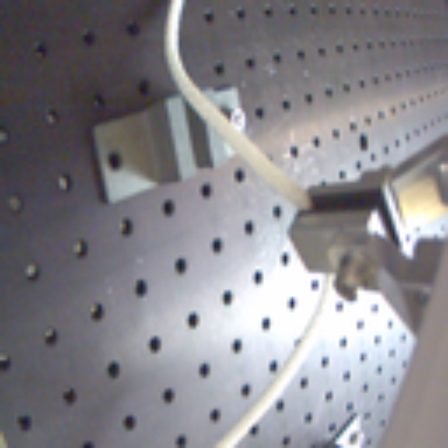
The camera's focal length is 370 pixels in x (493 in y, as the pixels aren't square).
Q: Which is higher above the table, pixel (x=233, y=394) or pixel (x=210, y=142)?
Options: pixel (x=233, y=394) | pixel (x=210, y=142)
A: pixel (x=210, y=142)
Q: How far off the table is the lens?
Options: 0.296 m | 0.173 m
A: 0.173 m
